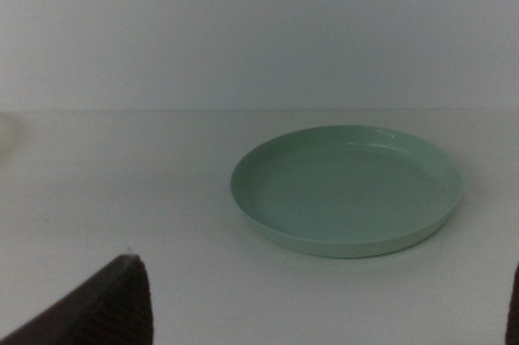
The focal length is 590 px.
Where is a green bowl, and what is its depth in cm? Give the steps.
Position in the image: (347, 189)
Edges: (231, 191), (462, 191)
Size in the image = 462 - 231 = 231 px
True size: about 18.4 cm
Distance from the camera = focal length * true size / size in the image = 590 * 18.4 / 231 = 47.0 cm
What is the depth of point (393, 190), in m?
0.492
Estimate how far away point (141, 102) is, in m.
0.662
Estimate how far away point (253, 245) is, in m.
0.433
